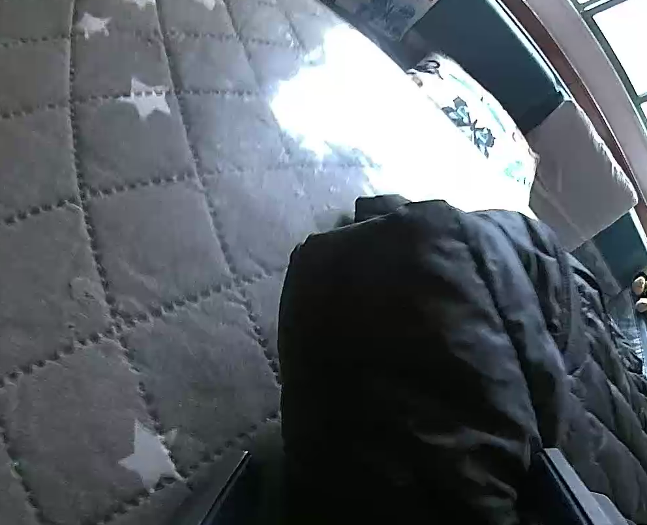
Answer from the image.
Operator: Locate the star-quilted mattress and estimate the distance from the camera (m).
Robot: <66, 218>, 0.127 metres
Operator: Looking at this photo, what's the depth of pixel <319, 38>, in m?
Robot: ~0.283 metres
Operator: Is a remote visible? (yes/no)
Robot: no
